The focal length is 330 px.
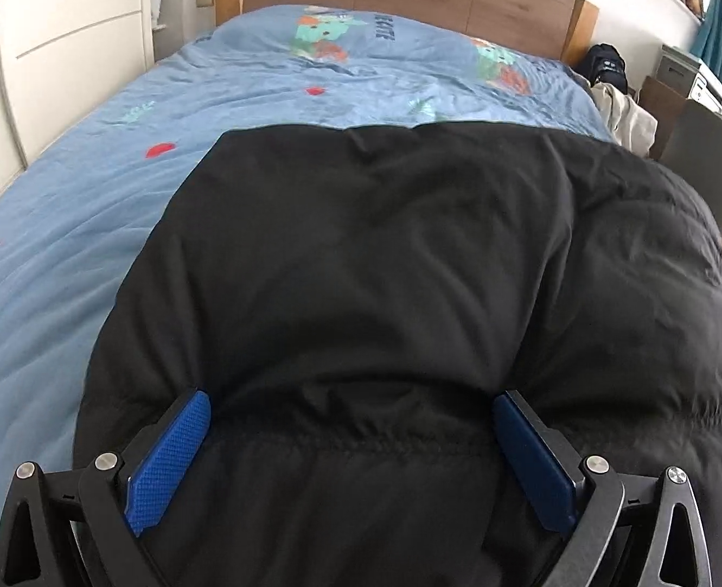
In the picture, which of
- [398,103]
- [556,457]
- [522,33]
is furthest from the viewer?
[522,33]

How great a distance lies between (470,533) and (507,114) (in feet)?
2.54

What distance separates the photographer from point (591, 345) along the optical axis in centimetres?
9.8

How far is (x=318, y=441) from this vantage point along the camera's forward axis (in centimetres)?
9.8

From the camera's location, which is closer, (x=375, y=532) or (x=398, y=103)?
(x=375, y=532)

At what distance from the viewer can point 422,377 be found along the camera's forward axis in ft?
0.33

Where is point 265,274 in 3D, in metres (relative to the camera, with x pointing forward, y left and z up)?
(0.119, 0.035, 0.007)

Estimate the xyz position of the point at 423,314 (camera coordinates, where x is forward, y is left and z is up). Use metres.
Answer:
(0.106, -0.020, -0.007)

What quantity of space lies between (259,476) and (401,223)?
0.337ft

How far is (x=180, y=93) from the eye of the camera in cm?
51.4

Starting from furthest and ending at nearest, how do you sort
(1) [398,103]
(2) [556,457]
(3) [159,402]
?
(1) [398,103] > (3) [159,402] > (2) [556,457]

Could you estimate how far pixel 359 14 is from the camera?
2.796ft

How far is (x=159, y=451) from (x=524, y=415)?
4.08 inches

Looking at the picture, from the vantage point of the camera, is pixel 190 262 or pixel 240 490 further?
pixel 190 262

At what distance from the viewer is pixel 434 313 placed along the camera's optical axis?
0.348 ft

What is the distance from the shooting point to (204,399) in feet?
0.33

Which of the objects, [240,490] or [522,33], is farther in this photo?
[522,33]

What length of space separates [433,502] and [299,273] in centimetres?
8.8

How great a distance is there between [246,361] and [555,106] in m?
1.11

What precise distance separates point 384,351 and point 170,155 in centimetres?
40.3

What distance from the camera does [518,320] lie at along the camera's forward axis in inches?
4.28

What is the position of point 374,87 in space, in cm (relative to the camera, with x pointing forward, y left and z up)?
(59.0, -3.0, 42.1)

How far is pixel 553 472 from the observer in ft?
0.21
